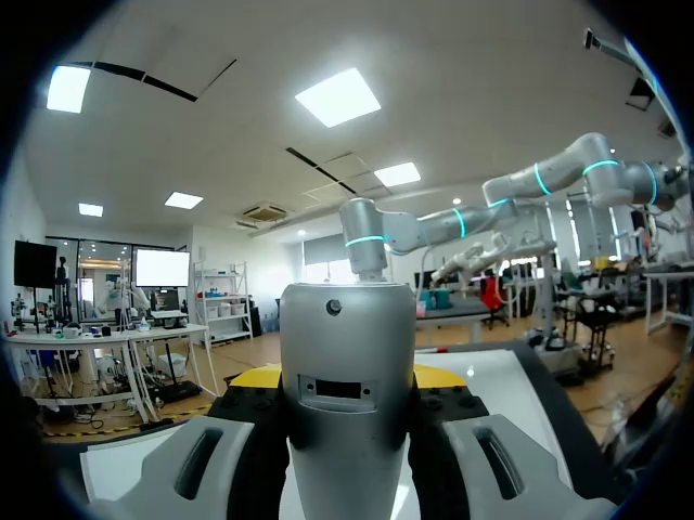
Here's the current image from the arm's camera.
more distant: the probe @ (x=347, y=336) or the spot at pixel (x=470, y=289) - The spot at pixel (x=470, y=289).
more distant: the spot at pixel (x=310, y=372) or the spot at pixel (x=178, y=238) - The spot at pixel (x=178, y=238).
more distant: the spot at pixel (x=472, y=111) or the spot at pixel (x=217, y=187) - The spot at pixel (x=217, y=187).
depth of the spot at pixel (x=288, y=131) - 206 centimeters.
